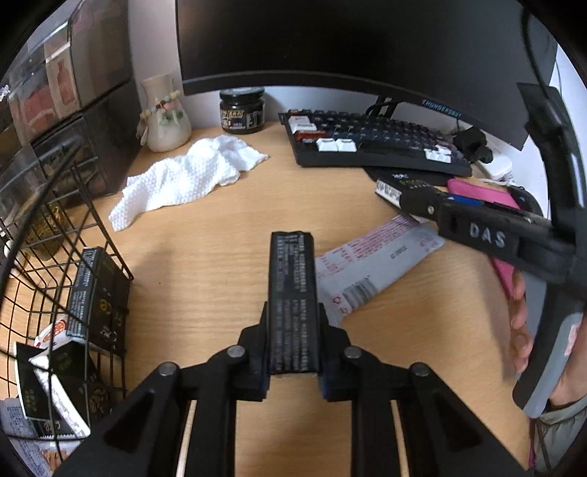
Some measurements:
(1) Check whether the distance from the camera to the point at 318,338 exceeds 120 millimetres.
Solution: no
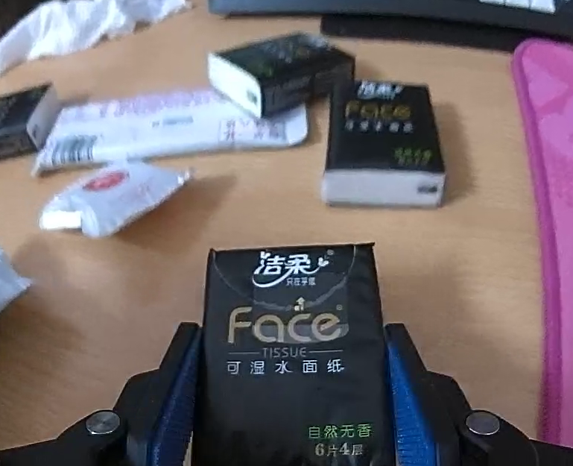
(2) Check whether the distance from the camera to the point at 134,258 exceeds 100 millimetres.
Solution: yes
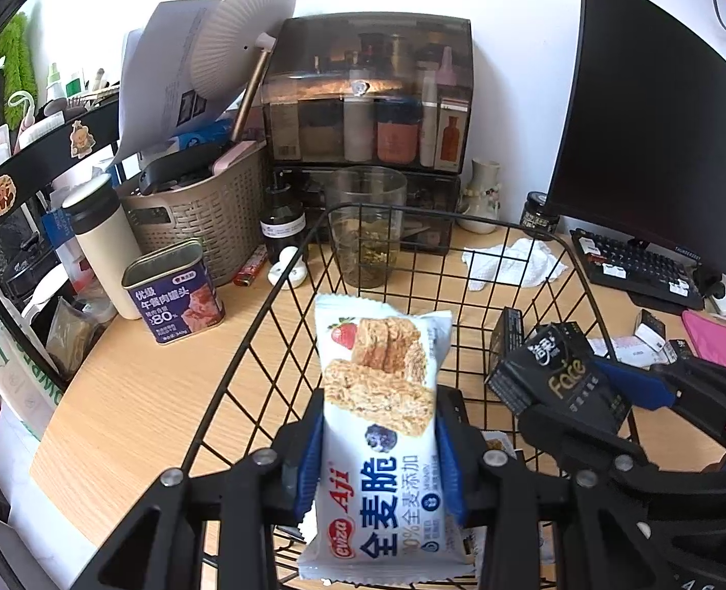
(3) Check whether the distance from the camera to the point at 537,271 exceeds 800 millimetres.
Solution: no
